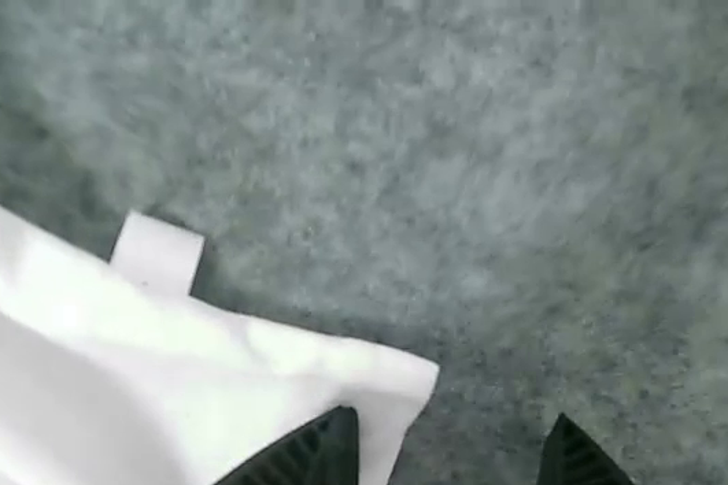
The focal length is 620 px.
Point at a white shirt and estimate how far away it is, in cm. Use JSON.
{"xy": [150, 369], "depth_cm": 11.3}
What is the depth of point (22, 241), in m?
0.107
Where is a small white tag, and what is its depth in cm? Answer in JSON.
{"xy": [158, 255], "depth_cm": 11.3}
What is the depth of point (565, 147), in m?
0.120
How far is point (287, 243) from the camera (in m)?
0.116
